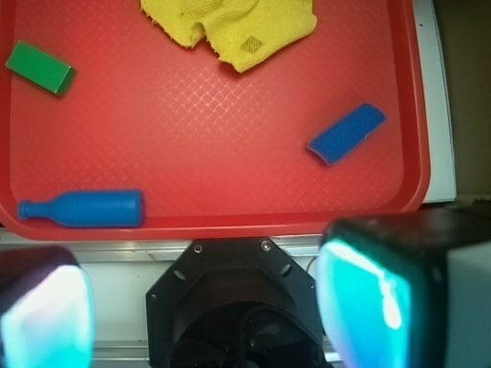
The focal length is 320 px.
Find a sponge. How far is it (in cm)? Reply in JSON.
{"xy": [347, 133], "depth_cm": 30.0}
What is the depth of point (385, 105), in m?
0.32
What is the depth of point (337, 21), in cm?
32.1
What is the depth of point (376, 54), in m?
0.32
